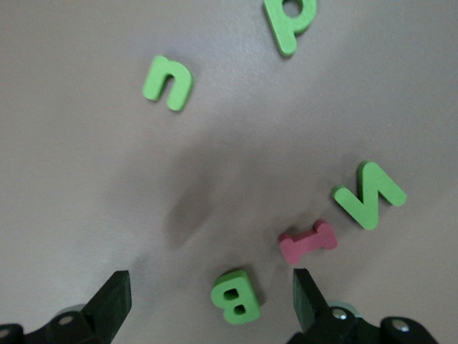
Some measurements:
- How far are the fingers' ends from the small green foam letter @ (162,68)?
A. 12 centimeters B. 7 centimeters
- A.
